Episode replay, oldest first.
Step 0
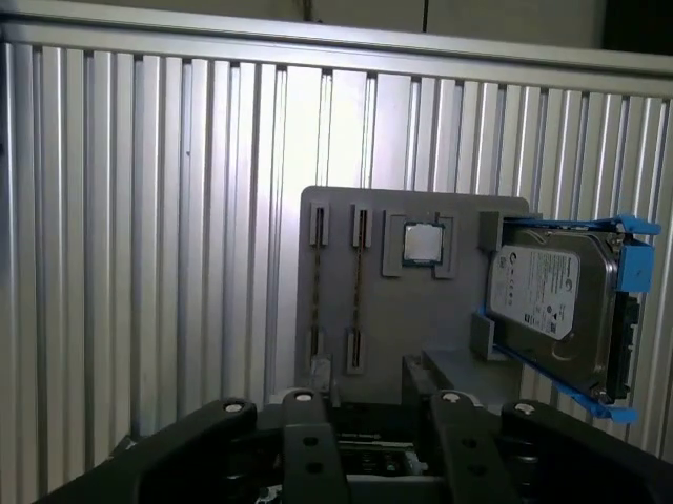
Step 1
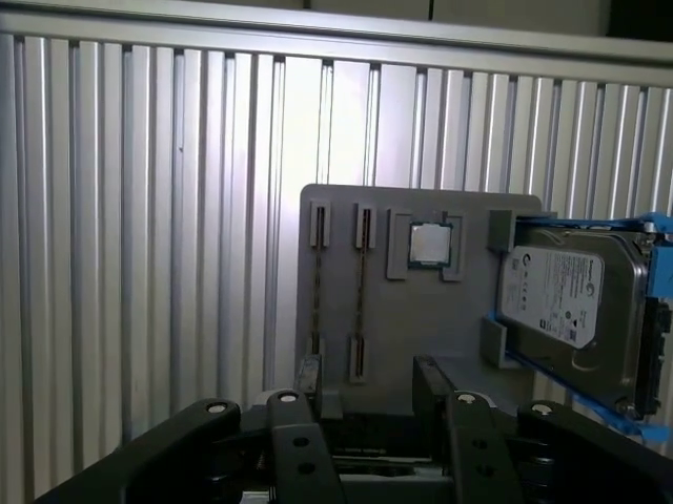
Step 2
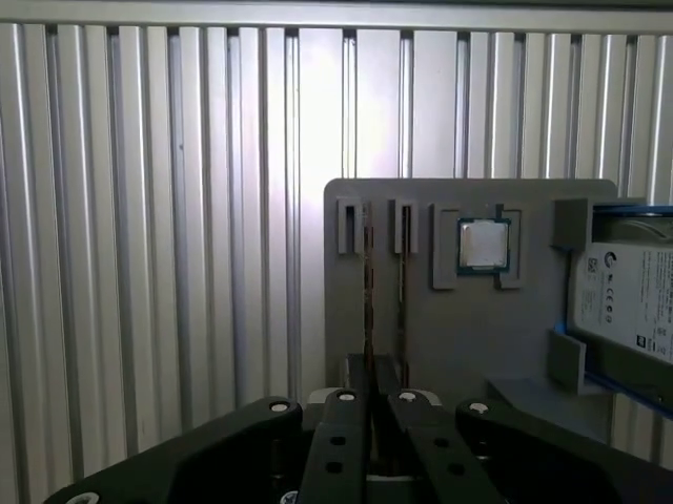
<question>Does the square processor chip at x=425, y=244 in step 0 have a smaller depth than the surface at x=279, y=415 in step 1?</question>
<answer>No</answer>
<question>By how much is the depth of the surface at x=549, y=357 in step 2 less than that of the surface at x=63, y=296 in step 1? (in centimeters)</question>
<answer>4.5 centimeters</answer>
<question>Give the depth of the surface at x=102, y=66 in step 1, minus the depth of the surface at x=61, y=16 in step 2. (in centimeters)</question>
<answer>5.3 centimeters</answer>
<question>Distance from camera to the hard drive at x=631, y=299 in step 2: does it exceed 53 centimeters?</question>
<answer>No</answer>
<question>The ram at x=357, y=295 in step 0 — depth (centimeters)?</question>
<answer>36.6 centimeters</answer>
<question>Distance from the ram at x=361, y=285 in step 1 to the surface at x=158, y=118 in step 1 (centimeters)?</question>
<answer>21.2 centimeters</answer>
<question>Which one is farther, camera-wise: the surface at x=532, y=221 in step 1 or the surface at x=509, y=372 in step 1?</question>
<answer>The surface at x=509, y=372 in step 1</answer>
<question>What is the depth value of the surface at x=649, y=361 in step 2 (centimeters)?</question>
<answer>22.1 centimeters</answer>
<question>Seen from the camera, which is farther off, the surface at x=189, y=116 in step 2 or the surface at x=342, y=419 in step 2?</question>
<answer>The surface at x=189, y=116 in step 2</answer>
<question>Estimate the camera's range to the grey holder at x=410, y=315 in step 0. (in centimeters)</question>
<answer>37.5 centimeters</answer>
